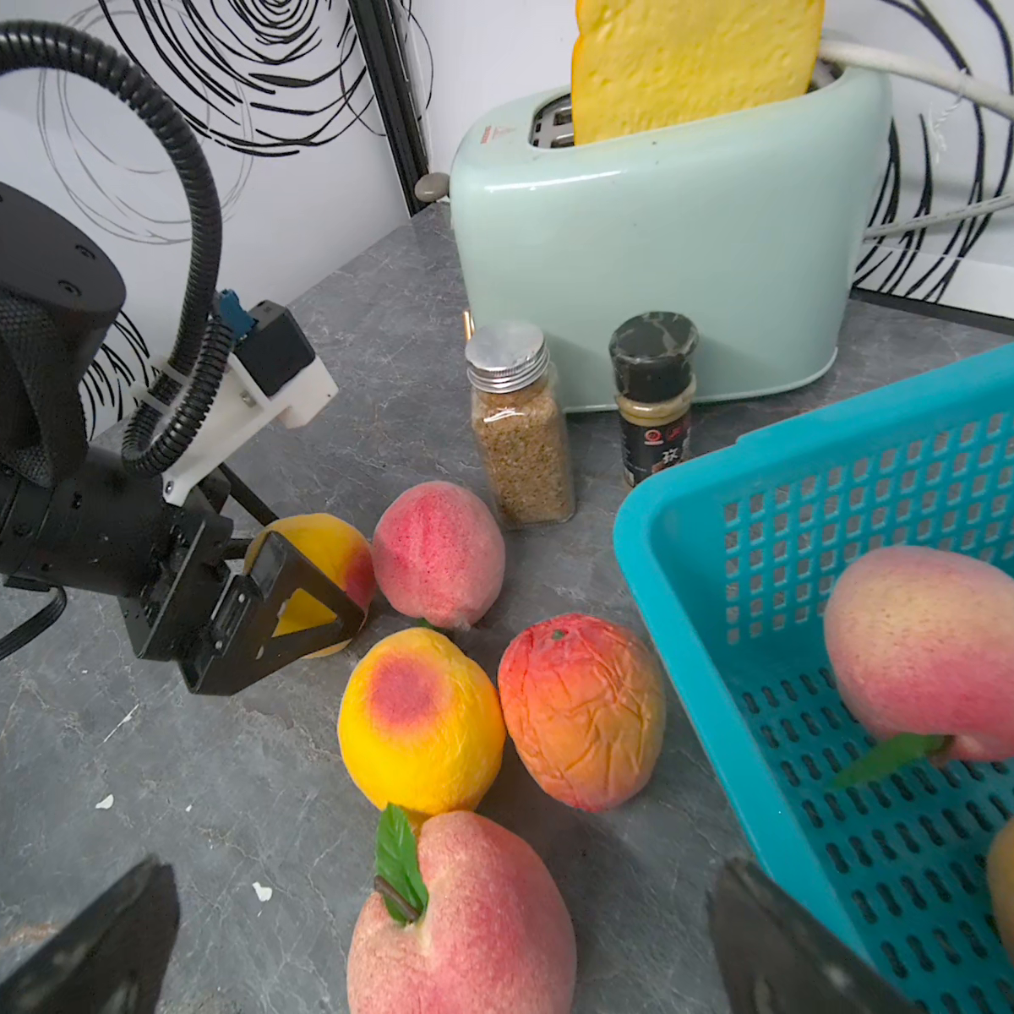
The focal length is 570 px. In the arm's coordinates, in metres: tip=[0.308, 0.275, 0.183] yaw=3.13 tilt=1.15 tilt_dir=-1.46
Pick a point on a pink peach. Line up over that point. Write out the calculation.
Pink peach: pixel (474, 939)
Going straight down, the gripper lands at: (548, 908)
Error right in the picture ≈ -0.022 m
Error up in the picture ≈ -0.009 m
Picture right, in the arm's axes = (cos(yaw), sin(yaw)) = (cos(3.13), sin(3.13)) = (-1.000, 0.012)
Picture up, in the arm's axes = (-sin(yaw), cos(yaw)) = (-0.012, -1.000)
Move = error right × picture right + error up × picture up = -0.022 × (-1.000, 0.012) + (-0.009) × (-0.012, -1.000) = (0.022, 0.009) m
Target = tip + move = (0.308, 0.275) + (0.022, 0.009) = (0.330, 0.284) m
Length of the move = √(0.022² + 0.009²) = 0.024 m
Lined up before moving (within 0.02 m)? 0.024 ≥ 0.02, so no
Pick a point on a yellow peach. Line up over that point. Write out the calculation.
Yellow peach: pixel (322, 537)
Going straight down, the gripper lands at: (548, 908)
Error right in the picture ≈ -0.112 m
Error up in the picture ≈ 0.166 m
Picture right, in the arm's axes = (cos(yaw), sin(yaw)) = (cos(3.13), sin(3.13)) = (-1.000, 0.012)
Picture up, in the arm's axes = (-sin(yaw), cos(yaw)) = (-0.012, -1.000)
Move = error right × picture right + error up × picture up = -0.112 × (-1.000, 0.012) + 0.166 × (-0.012, -1.000) = (0.110, -0.167) m
Target = tip + move = (0.308, 0.275) + (0.110, -0.167) = (0.418, 0.108) m
Length of the move = √(0.110² + (-0.167)²) = 0.200 m
Lined up before moving (within 0.02 m)? 0.200 ≥ 0.02, so no
